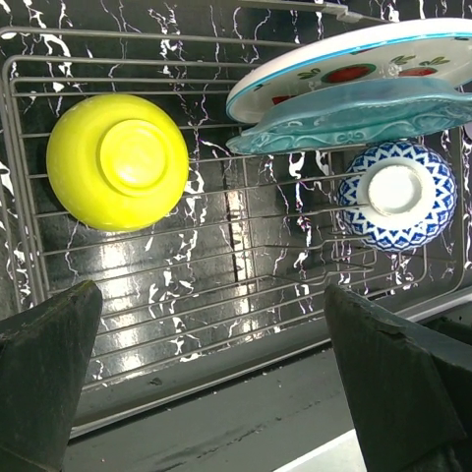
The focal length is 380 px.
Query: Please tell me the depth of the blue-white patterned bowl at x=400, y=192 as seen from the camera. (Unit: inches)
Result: 13.8
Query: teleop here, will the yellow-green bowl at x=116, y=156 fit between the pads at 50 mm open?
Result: no
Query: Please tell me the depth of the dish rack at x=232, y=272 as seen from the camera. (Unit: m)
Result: 0.400
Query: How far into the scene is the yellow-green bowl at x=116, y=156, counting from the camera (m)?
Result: 0.258
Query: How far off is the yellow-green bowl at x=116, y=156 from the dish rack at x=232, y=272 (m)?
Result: 0.188
